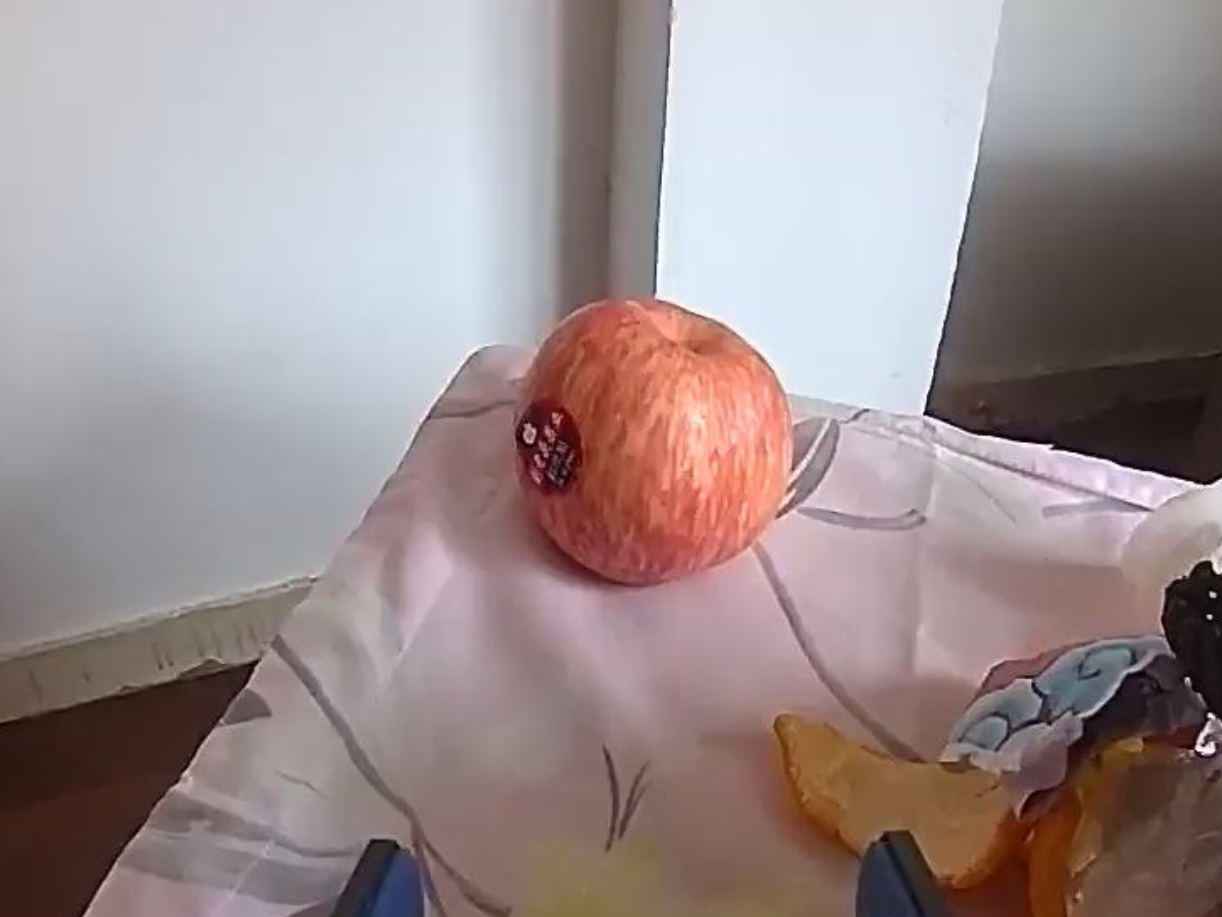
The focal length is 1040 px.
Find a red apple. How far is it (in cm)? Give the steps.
Position in the image: (657, 433)
Opposite edges: (653, 301), (653, 581)
Apparent size = 581 - 301 = 280 px
Physical size ≈ 8.0 cm
Depth = focal length × physical size / apparent size = 1040 × 8.0 / 280 = 29.7 cm
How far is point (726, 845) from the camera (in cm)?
24.1
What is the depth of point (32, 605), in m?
0.809
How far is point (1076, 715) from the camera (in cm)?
18.0
